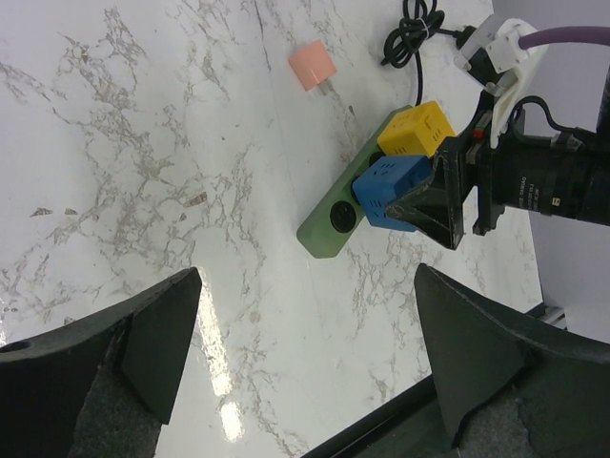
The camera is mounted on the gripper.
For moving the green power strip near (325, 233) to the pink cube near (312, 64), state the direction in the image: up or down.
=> up
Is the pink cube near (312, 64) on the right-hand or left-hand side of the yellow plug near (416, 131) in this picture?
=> left
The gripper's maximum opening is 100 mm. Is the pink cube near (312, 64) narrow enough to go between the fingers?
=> Yep.
